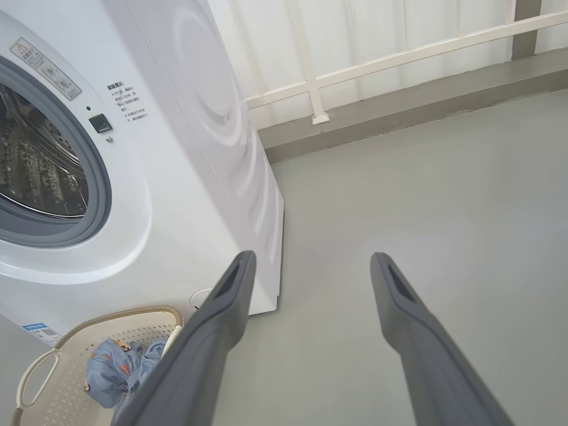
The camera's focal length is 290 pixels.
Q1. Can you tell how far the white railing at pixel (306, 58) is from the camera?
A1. The depth is 103.7cm.

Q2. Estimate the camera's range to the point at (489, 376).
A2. I'd estimate 39.5cm.

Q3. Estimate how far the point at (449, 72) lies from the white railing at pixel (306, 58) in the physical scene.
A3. 59.7cm

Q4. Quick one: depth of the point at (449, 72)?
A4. Estimated at 113.5cm.

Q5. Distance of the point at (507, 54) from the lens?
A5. Roughly 106.9cm.

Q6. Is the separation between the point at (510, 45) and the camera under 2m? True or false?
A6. True

